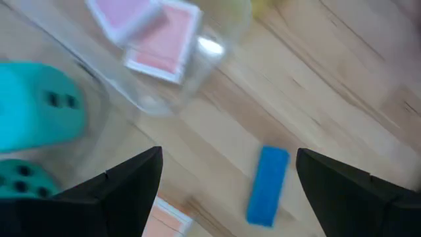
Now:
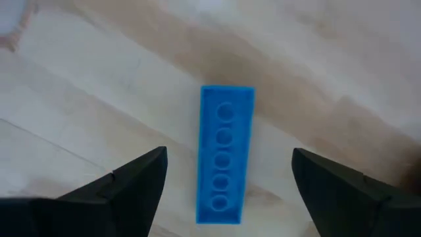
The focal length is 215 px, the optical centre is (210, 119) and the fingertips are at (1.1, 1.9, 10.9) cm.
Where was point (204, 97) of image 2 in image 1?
[262, 151]
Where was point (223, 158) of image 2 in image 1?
[267, 187]
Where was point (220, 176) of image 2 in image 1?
[263, 197]
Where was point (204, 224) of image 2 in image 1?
[250, 224]
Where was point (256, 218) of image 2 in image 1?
[280, 229]
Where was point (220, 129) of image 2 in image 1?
[267, 170]
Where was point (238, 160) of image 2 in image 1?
[275, 189]
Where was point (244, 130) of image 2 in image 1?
[280, 173]
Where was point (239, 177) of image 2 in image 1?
[274, 200]
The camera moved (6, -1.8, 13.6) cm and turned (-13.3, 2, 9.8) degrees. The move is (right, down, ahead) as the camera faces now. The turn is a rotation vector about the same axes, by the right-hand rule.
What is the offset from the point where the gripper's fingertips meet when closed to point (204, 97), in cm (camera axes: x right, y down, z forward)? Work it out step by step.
Same point in image 1: (262, 151)
Lens distortion: small
Corrected for the turn = (262, 151) rotated by (13.3, -2, -9.8) degrees = (254, 92)
Shift in x = 254 - 204 = 50 px
Pixels from centre = 254 - 210 = 44 px
Depth = (focal length * move right - pixels from centre * move ahead) / shift = (215 * 6 - 44 * 13.6) / 50 = (1290 - 598.4) / 50 = 691.6 / 50 = 13.8 cm
Right of the camera = (x - centre x) * depth / focal length = (204 - 210) * 13.8 / 215 = -0.4 cm
Down from the camera = (y - centre y) * depth / focal length = (97 - 119) * 13.8 / 215 = -1.4 cm
Offset = (right, down, depth) - fingertips = (-0.4, -1.4, 13.8) - (1.1, 1.9, 10.9) = (-1.5, -3.3, 2.9) cm
Is that point where the fingertips would close? no
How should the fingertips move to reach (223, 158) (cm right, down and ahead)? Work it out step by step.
Same point in image 1: (267, 187)
Lens distortion: small
Corrected for the turn = (267, 187) rotated by (13.3, -2, -9.8) degrees = (263, 125)
Shift in x = 263 - 223 = 40 px
Pixels from centre = 263 - 210 = 53 px
Depth = (focal length * move right - pixels from centre * move ahead) / shift = (215 * 6 - 53 * 13.6) / 40 = (1290 - 720.8) / 40 = 569.2 / 40 = 14.2 cm
Right of the camera = (x - centre x) * depth / focal length = (223 - 210) * 14.2 / 215 = 0.9 cm
Down from the camera = (y - centre y) * depth / focal length = (158 - 119) * 14.2 / 215 = 2.6 cm
Offset = (right, down, depth) - fingertips = (0.9, 2.6, 14.2) - (1.1, 1.9, 10.9) = (-0.2, 0.7, 3.3) cm
Is that point where the fingertips would close? no
